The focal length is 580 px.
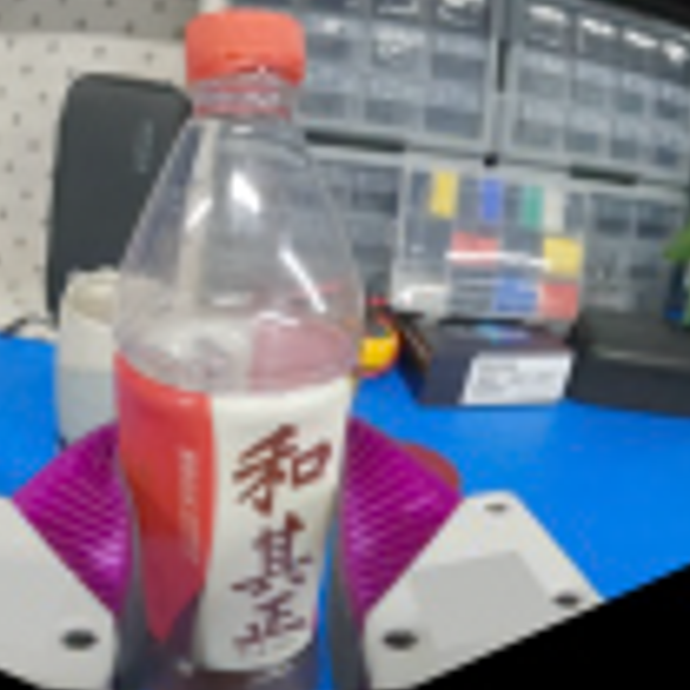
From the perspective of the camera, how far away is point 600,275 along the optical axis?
2.026ft

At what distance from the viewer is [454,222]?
1.672 feet

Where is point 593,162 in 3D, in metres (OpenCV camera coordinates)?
(0.277, -0.175, 0.566)

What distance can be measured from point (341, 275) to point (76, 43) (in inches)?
18.78

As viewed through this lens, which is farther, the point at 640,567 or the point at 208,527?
the point at 640,567

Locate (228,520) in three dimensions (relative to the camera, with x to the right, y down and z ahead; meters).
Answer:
(-0.021, 0.036, 0.110)

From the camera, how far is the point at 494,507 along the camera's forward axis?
10.8 centimetres

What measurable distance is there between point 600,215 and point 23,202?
0.60 metres

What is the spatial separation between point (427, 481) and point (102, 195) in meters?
0.39

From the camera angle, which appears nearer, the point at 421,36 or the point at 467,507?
the point at 467,507

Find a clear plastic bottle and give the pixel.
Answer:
(235,374)

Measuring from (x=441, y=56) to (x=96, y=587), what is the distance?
0.54 meters

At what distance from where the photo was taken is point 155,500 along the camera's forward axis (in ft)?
0.36

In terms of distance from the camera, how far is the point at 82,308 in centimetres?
31.0

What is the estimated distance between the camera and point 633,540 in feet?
1.05

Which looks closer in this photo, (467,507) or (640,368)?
(467,507)

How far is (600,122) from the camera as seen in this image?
549 mm

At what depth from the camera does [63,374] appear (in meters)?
0.29
